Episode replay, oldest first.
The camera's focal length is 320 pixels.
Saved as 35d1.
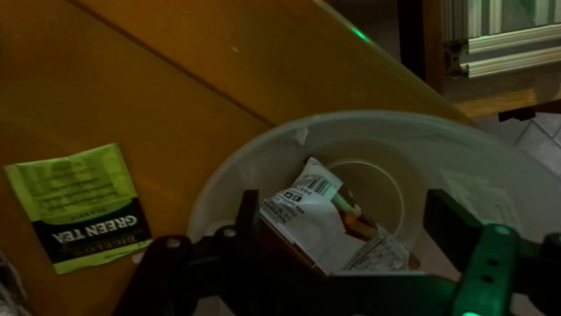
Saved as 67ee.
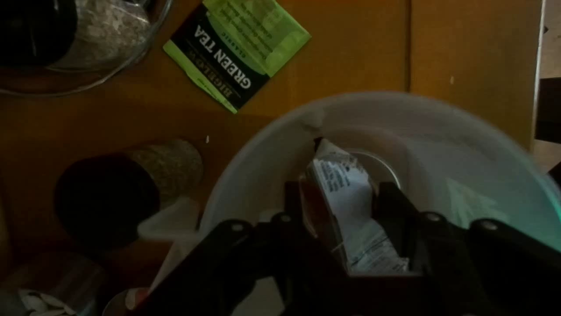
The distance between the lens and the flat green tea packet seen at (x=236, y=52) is 215 mm.
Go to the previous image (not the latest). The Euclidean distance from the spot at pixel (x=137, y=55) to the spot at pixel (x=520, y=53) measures 349 mm.
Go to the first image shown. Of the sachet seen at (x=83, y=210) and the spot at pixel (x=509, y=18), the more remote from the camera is the spot at pixel (x=509, y=18).
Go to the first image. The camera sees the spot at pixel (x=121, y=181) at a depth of 208 mm.
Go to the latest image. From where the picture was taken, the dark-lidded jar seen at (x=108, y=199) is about 146 mm away.
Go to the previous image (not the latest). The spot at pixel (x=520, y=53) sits 319 mm from the camera.
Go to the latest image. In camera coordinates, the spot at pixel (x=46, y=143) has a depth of 237 mm.
